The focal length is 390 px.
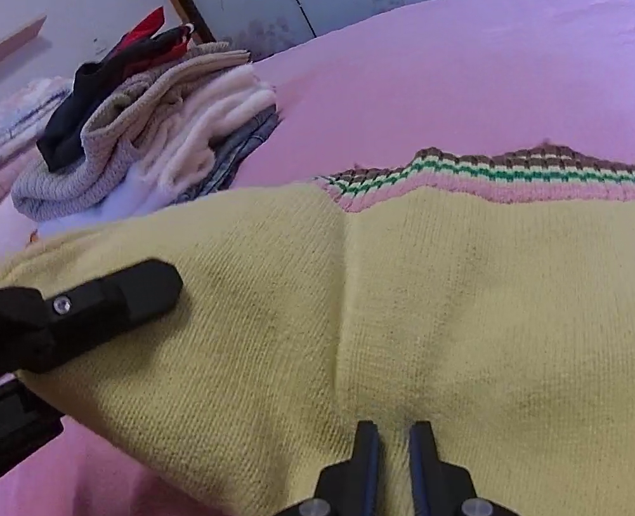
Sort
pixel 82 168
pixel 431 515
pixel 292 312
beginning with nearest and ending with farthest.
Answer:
pixel 431 515, pixel 292 312, pixel 82 168

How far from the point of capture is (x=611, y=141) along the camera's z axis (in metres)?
0.172

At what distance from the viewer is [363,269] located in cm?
14.0

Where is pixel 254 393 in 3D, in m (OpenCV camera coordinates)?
(-0.020, 0.040, 0.112)

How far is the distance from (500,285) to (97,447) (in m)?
0.243

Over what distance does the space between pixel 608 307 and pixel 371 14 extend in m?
2.147

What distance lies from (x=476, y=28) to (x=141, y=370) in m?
0.642

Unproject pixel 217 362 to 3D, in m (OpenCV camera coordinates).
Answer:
(-0.031, 0.030, 0.112)

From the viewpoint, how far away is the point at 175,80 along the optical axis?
1.242 feet

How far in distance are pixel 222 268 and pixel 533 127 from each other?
20.9cm

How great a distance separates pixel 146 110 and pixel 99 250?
28.5cm

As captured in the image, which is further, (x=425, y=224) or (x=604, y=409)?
(x=425, y=224)

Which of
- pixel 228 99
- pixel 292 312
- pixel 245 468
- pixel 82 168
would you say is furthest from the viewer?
pixel 228 99

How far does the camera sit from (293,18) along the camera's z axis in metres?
1.924

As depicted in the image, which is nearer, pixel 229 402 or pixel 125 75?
pixel 229 402

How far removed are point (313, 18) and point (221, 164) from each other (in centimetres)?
191.7

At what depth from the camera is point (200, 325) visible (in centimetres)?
11.5

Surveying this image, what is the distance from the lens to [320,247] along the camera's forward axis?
0.142 m

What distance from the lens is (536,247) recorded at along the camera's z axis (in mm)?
125

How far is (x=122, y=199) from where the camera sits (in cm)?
36.4

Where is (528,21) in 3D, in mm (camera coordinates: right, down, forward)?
(289, -385, 454)

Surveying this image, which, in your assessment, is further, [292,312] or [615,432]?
[292,312]

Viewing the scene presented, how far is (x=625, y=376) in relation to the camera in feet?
0.257
